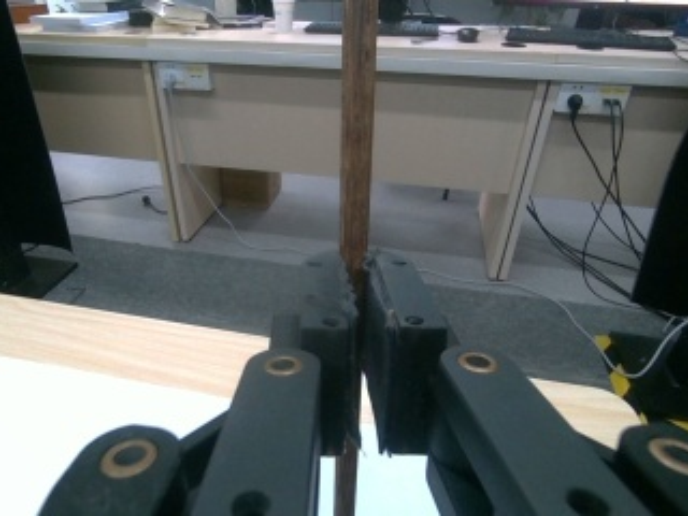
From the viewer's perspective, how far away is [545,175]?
4.838ft

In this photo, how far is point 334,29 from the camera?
61.58 inches

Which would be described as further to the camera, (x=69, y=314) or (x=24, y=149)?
(x=24, y=149)

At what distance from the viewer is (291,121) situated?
1.493 meters

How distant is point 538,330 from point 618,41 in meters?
0.871

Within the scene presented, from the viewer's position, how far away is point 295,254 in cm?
177.6

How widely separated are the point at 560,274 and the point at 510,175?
468 millimetres

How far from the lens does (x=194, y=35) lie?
1.459 m

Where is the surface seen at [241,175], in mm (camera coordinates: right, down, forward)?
(-450, -362, 2022)

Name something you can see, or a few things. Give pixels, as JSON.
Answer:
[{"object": "single brown chopstick", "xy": [355, 130]}]

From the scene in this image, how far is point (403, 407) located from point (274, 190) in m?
2.124

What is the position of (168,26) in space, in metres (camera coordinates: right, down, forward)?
(-0.606, -0.798, 1.566)

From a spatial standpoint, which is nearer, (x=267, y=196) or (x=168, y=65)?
(x=168, y=65)

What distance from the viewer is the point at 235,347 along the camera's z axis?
433mm

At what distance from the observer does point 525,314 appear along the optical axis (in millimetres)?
1527

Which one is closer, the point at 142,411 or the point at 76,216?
the point at 142,411

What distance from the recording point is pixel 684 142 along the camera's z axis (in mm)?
1126

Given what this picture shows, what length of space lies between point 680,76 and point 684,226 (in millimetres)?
382
